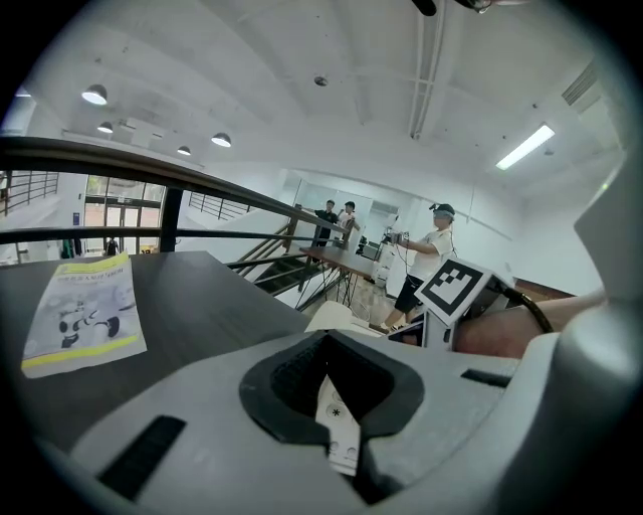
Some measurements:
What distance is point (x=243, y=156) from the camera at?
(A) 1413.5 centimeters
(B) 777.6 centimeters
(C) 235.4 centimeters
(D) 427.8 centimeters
D

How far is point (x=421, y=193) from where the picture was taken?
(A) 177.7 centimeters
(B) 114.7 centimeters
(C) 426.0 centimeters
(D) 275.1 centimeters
D

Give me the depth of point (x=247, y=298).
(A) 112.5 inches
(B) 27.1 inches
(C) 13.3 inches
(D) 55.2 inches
C

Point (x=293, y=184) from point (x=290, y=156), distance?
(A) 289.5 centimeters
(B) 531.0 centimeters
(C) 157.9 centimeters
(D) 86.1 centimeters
C

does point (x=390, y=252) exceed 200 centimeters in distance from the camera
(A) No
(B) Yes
B

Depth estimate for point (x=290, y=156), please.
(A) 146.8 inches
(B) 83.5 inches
A

